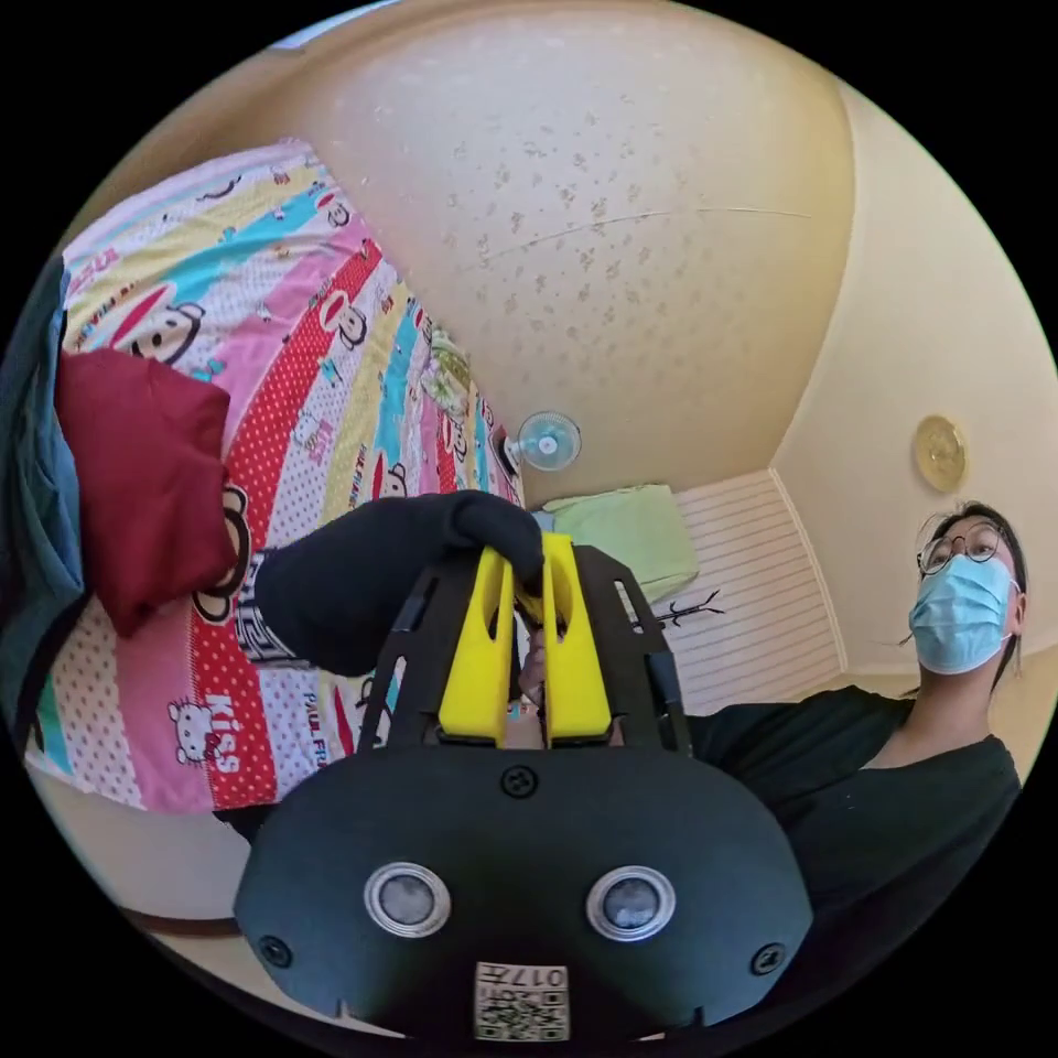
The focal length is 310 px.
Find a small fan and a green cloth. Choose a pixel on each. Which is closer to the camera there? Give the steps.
Small fan: pixel (546, 439), depth: about 165.9 cm
Green cloth: pixel (640, 527), depth: about 253.6 cm
Depths: 165.9 < 253.6
Closer to the camera: small fan
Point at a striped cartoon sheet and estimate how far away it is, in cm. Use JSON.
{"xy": [325, 295], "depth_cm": 55.5}
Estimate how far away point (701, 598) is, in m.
2.453
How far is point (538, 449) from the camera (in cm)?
170.5
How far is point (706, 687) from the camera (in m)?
2.195
